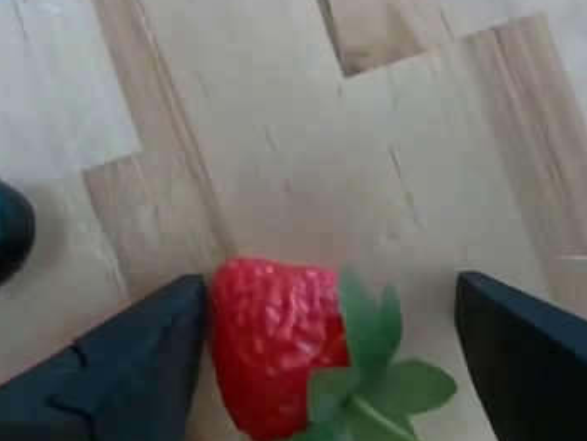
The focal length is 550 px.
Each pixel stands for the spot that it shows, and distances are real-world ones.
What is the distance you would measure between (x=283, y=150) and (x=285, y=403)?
0.162ft

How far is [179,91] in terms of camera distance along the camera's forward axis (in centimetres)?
11.3

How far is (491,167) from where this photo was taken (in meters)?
0.114

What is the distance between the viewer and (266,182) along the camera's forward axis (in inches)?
4.47

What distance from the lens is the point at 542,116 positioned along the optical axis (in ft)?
0.375

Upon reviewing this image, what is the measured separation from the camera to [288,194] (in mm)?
114

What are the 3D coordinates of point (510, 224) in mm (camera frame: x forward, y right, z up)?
(114, 45, -1)

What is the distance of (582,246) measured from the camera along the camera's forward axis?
114 mm

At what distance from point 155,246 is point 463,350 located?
2.63 inches

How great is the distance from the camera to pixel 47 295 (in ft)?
0.369

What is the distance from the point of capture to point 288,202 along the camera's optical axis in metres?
0.114

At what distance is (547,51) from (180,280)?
0.088m

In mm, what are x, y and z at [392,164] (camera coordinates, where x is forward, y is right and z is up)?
(114, 21, 12)

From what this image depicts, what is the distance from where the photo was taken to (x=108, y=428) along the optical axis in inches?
2.43

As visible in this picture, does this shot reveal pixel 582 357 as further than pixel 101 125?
No

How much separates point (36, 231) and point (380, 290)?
72mm

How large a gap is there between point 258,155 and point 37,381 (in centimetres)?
6.3

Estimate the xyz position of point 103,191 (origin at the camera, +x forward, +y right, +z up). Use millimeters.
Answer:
(113, -39, 6)

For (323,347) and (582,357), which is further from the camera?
(323,347)

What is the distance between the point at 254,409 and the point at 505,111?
0.078 meters
